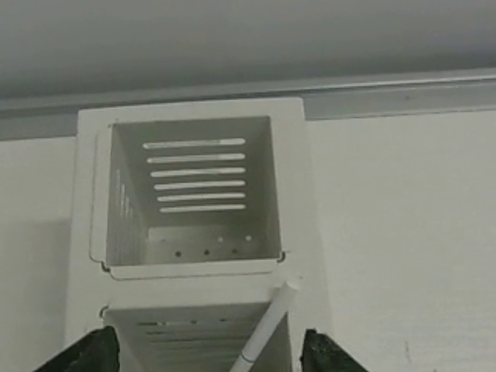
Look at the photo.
The along-axis distance from the fingertips to the white stick located at 283,300 works out to 6 centimeters.
Measured at the fingertips, my distance to the white slatted square box located at 194,208 is 21 centimeters.
To center on the white stick located at 283,300, the arm must translate right.
